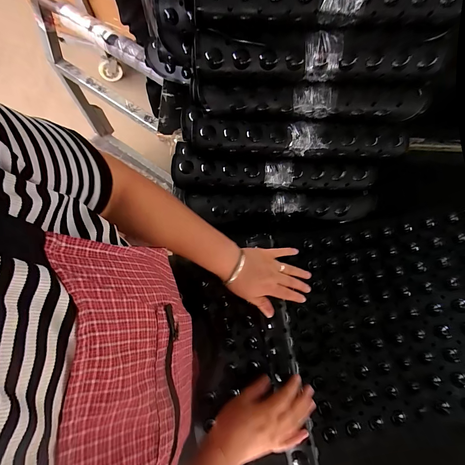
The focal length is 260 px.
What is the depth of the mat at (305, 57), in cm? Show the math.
Opposite edges: (194, 57), (444, 57)
True span ≈ 39.5 cm
Span in the image = 444 - 194 = 250 px
Depth = focal length * true span / span in the image = 260 * 39.5 / 250 = 41.1 cm
